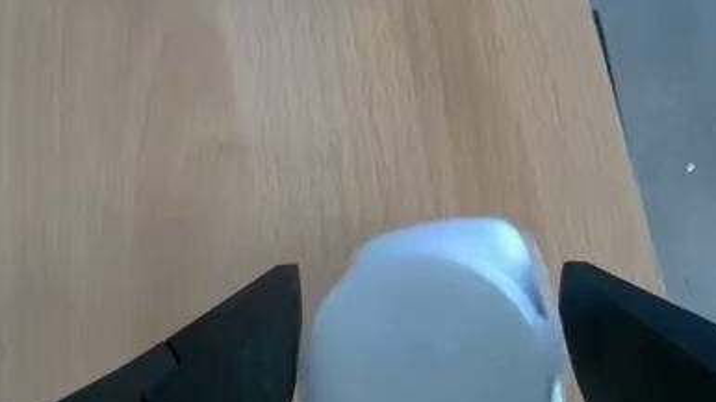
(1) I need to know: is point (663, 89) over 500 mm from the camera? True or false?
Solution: true
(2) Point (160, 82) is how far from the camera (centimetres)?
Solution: 18.3
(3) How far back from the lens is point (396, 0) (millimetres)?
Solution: 185
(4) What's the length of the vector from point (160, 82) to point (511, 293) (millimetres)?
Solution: 134
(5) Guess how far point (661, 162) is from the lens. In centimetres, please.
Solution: 119.6
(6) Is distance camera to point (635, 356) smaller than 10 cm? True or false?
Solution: true
